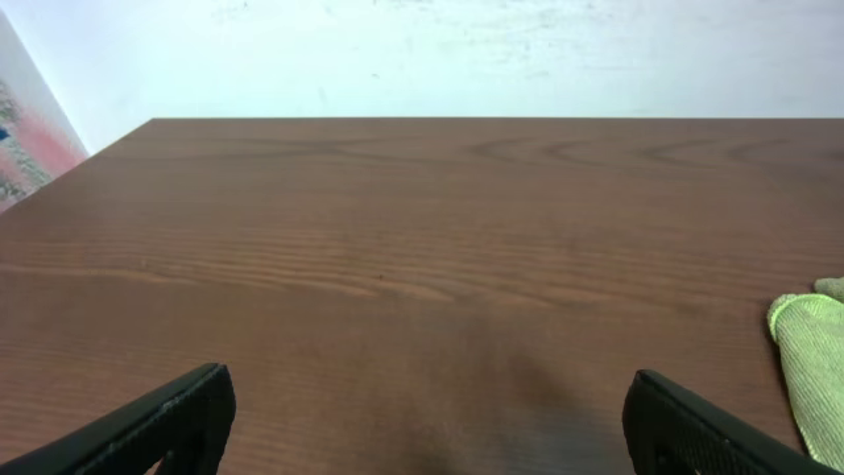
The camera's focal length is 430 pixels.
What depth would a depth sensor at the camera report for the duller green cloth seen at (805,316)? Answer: 274 mm
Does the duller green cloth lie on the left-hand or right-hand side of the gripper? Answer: right
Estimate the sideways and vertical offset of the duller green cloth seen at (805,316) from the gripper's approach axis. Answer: 245 mm to the right and 93 mm down
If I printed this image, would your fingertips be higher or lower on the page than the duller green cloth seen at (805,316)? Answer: lower
